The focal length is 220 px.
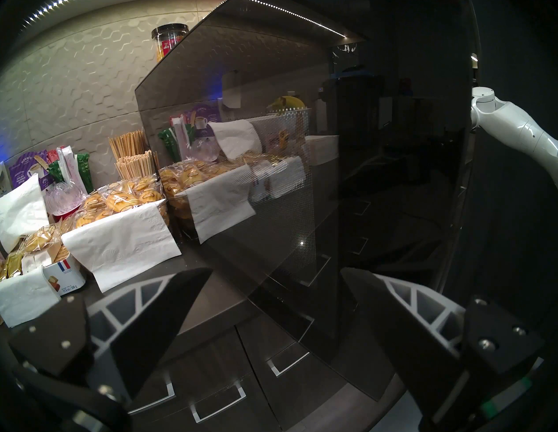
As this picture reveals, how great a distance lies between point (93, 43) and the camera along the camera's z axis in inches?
17.59

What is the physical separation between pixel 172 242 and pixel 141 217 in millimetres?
73

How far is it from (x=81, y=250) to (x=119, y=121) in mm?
470

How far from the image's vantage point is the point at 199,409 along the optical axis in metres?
0.34

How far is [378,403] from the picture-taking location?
73.9 cm

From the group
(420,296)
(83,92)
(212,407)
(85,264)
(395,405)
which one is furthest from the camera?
(395,405)

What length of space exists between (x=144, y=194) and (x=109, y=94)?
16.02 inches

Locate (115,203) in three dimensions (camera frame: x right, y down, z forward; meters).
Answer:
(-0.307, -0.024, 0.369)

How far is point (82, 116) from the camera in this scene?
50.8 centimetres

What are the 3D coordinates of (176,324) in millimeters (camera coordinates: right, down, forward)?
(-43, 46, 85)

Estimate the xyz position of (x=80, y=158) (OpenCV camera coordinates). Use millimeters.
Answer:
(-563, -162, 511)

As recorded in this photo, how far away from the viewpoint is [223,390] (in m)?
0.36

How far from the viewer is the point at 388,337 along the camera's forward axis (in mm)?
76

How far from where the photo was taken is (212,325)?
28.5 centimetres

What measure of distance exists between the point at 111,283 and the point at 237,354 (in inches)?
10.04

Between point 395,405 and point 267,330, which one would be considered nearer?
point 267,330

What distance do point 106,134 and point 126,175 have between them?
0.694 feet

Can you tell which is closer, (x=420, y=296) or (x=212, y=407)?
(x=420, y=296)

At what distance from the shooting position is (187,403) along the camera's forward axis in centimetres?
32.1

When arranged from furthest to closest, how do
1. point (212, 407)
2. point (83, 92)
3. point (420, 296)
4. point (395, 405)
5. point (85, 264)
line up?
point (395, 405), point (83, 92), point (212, 407), point (85, 264), point (420, 296)

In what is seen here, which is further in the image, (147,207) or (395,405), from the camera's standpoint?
(395,405)

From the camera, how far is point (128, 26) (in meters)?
0.48

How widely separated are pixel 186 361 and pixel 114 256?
0.712 feet
